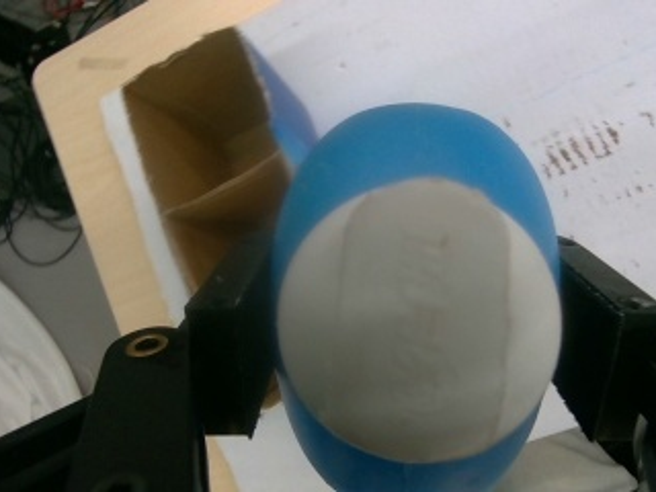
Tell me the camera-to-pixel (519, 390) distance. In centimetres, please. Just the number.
6.7
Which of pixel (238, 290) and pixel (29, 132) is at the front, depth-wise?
pixel (238, 290)
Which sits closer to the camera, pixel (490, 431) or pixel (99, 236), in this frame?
pixel (490, 431)
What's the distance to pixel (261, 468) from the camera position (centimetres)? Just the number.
46.7
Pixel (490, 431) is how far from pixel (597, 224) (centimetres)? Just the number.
39.3
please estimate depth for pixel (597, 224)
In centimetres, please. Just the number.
39.0
